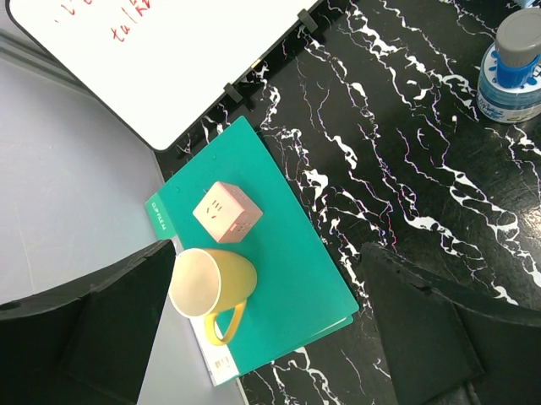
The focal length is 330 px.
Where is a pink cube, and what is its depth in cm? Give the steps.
Position in the image: (226, 211)
Edge pixels: (207, 193), (247, 233)
Span in pixels = sqrt((247 - 207)^2 + (233 - 193)^2) = 57 px
True span ≈ 7.9 cm
Depth = focal length * true span / span in pixels = 330 * 7.9 / 57 = 45.7 cm
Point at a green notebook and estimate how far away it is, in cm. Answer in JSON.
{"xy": [301, 301], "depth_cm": 42.5}
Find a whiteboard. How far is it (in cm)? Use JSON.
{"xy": [158, 59], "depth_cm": 48.6}
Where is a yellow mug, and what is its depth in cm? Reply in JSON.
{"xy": [196, 293], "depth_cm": 40.2}
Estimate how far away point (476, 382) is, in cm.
6.8
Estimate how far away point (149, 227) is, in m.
0.548
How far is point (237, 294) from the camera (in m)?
0.407
